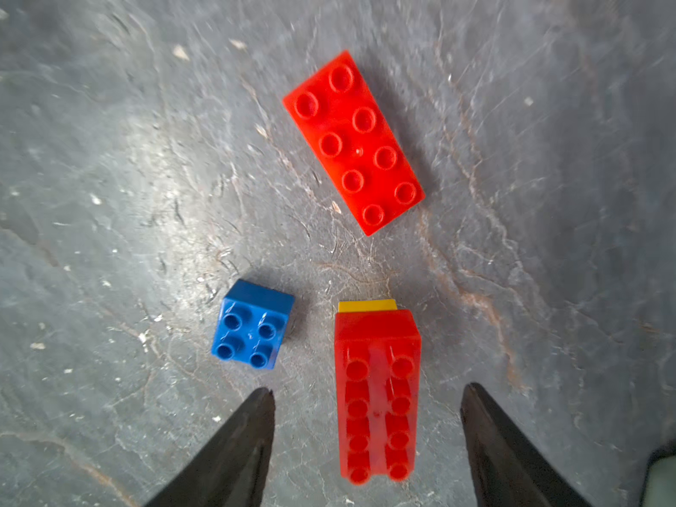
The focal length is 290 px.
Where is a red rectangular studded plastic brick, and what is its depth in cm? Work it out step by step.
Location: (333, 109)
Edges: (322, 164), (387, 124)
Apparent span = √((387 - 322)² + (164 - 124)²) = 76 px
Physical span ≈ 3.1 cm
Distance from the camera = focal length × physical span / apparent span = 290 × 3.1 / 76 = 11.8 cm
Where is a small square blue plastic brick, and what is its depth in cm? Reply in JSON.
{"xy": [253, 318], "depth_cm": 13.9}
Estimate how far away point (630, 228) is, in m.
0.16
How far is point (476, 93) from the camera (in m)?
0.14
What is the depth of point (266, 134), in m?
0.13
